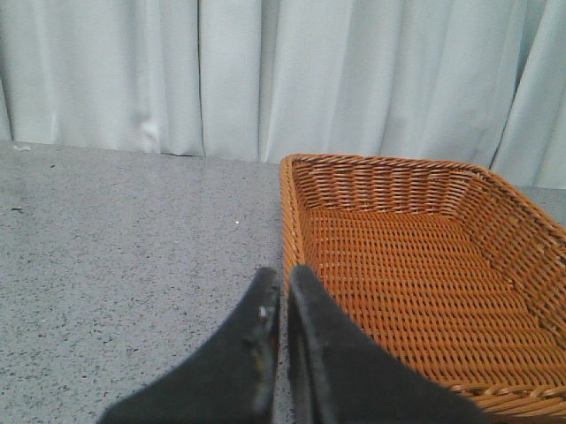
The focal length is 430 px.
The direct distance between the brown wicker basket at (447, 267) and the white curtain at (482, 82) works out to 30 centimetres.
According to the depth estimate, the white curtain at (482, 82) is 58 centimetres from the camera.
